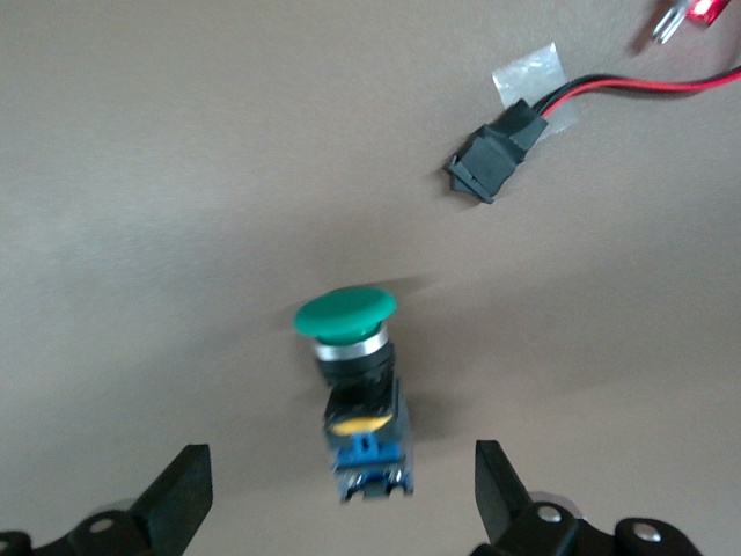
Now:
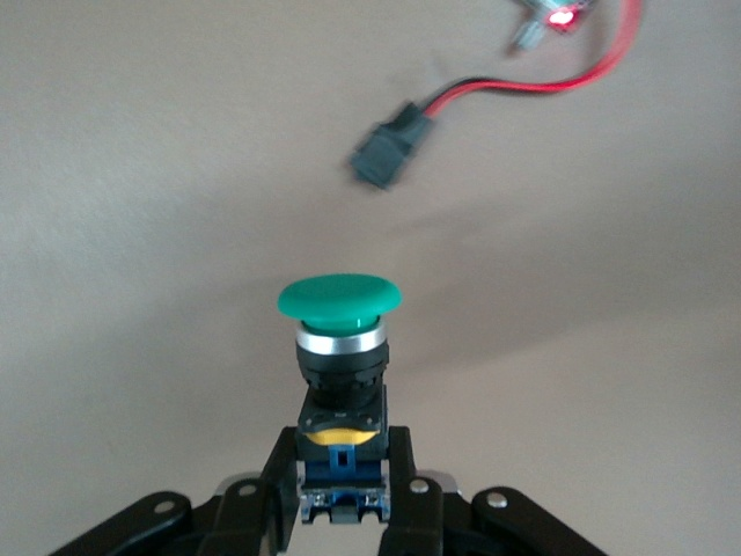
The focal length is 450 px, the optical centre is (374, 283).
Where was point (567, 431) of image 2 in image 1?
[678, 492]
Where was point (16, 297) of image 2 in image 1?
[42, 319]
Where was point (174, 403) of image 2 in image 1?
[215, 450]
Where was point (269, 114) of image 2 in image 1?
[355, 112]
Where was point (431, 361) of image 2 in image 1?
[522, 406]
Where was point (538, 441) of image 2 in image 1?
[643, 504]
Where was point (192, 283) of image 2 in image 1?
[249, 307]
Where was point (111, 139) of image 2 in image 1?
[169, 138]
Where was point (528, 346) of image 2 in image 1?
[637, 390]
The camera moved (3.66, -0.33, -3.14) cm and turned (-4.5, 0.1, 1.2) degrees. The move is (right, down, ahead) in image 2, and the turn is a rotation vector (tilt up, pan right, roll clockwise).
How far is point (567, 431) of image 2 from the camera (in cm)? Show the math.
In image 1: (678, 492)
Lens distortion: small
Corrected for the turn = (678, 492) rotated by (4.5, -0.1, -1.2) degrees = (671, 444)
Parallax in x = 671 - 567 = 104 px
Pixels from centre = 671 - 374 = 297 px
Depth = (focal length * move right - pixels from centre * move ahead) / parallax = (450 * 3.66 - 297 * (-3.14)) / 104 = (1647 - (-932.58)) / 104 = 2579.58 / 104 = 24.8 cm
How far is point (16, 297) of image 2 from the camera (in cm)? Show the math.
In image 1: (42, 319)
Lens distortion: small
Corrected for the turn = (42, 319) rotated by (4.5, -0.1, -1.2) degrees = (43, 291)
Parallax in x = 43 - 16 = 27 px
Pixels from centre = 43 - 374 = -331 px
Depth = (focal length * move right - pixels from centre * move ahead) / parallax = (450 * 3.66 - (-331) * (-3.14)) / 27 = (1647 - 1039.34) / 27 = 607.66 / 27 = 22.5 cm
